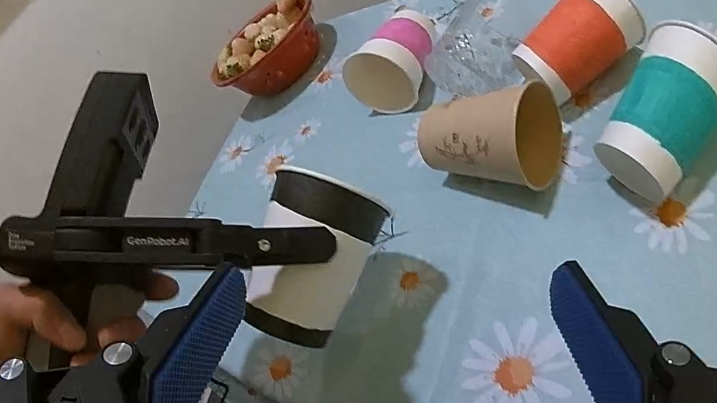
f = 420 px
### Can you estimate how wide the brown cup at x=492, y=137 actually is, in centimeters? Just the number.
5.7

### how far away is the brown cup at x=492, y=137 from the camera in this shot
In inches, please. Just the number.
9.8

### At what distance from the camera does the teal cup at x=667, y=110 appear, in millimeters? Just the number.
191

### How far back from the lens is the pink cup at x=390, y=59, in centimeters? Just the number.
35.7

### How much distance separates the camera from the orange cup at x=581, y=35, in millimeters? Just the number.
264

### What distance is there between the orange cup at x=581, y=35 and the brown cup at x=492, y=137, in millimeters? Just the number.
104

